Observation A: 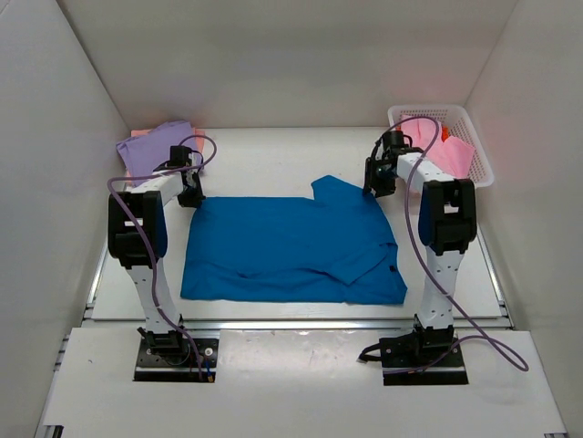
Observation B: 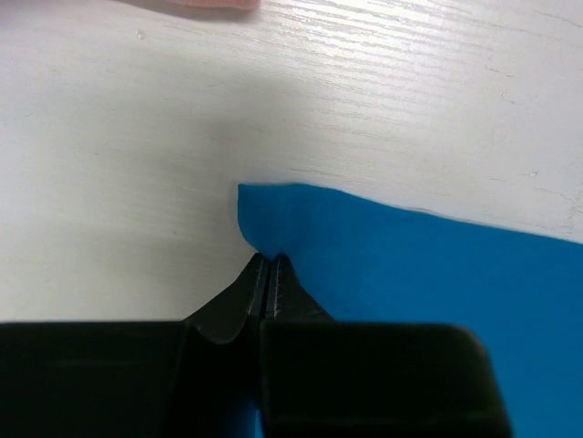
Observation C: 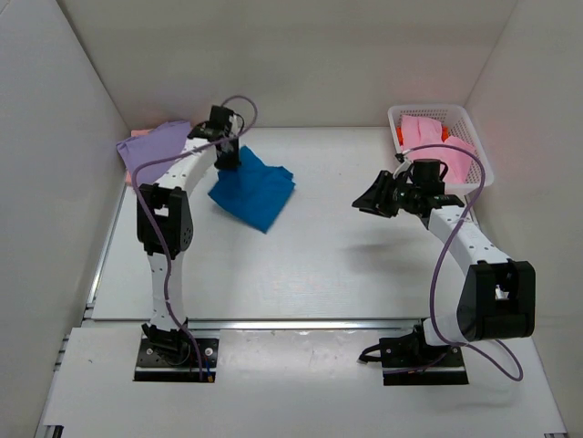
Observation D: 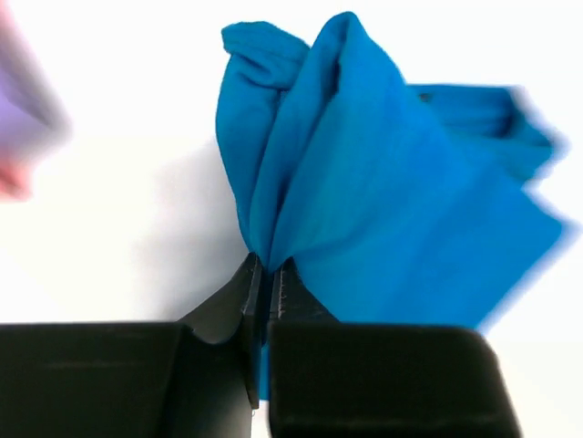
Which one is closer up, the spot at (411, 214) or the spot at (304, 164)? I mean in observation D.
The spot at (304, 164) is nearer the lens.
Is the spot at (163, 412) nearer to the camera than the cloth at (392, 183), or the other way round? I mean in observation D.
The spot at (163, 412) is closer to the camera.
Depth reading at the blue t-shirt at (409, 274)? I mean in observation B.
Its depth is about 15.3 cm.
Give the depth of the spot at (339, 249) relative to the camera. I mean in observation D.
The spot at (339, 249) sits about 16.1 cm away.
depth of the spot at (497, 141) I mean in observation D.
That's 19.6 cm.
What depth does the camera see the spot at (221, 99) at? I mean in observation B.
About 12.4 cm from the camera.
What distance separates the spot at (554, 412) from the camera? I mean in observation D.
Close to 29.9 cm.
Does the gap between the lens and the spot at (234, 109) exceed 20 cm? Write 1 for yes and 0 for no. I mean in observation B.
0
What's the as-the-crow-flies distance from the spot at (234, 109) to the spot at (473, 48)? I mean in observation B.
Best guess: 8.5 cm.
